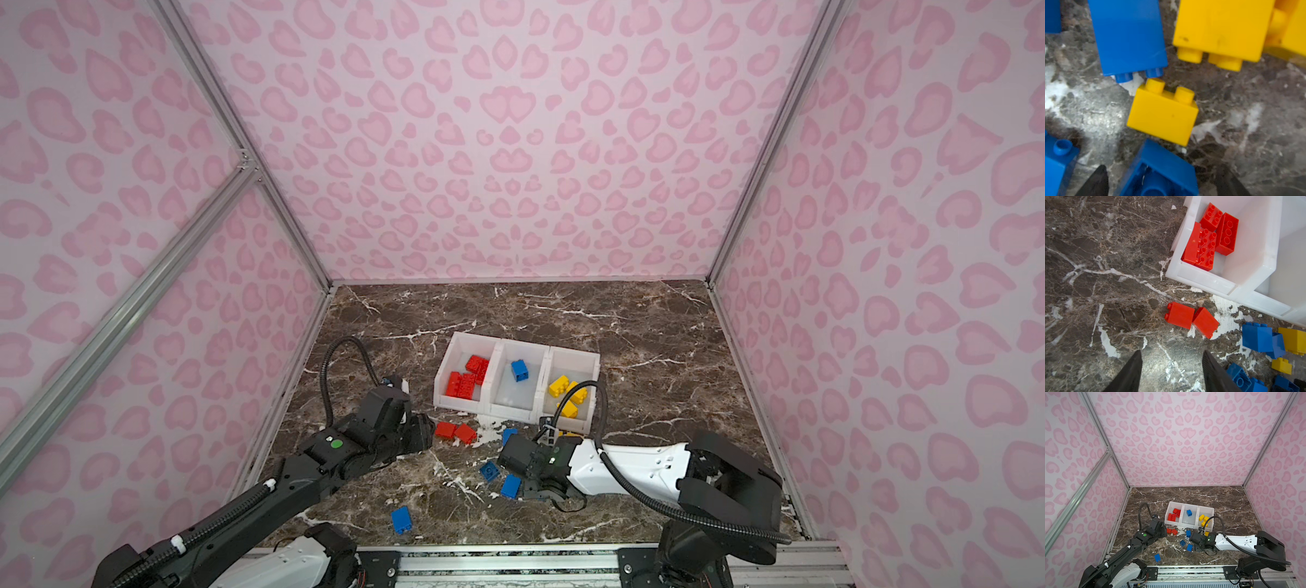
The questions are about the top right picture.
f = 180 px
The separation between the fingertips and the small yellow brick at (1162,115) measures 33 millimetres.
